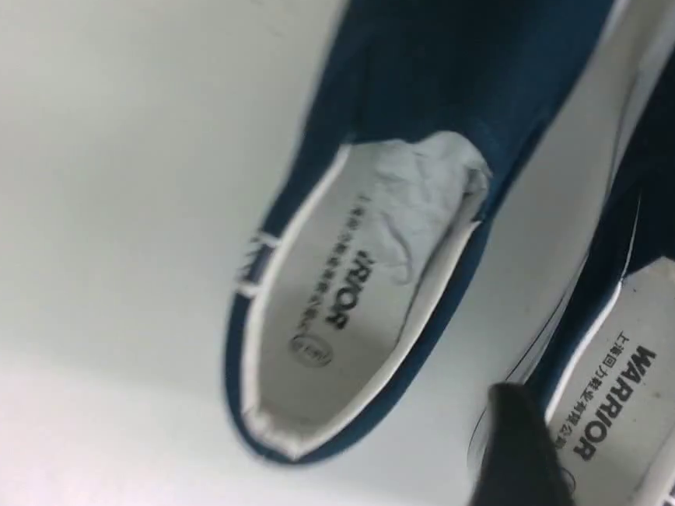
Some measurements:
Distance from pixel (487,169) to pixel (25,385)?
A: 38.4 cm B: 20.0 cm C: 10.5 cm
B
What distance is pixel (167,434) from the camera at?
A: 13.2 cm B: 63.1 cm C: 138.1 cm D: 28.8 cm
D
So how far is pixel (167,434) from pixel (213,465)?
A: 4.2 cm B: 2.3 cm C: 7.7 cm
B
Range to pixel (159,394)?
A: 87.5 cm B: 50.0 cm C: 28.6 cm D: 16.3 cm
C
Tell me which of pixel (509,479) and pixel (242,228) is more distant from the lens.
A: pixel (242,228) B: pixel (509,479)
A
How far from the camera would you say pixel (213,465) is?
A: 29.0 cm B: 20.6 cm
A
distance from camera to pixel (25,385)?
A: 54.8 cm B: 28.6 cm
B
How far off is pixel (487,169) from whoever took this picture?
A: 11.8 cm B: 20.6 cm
B
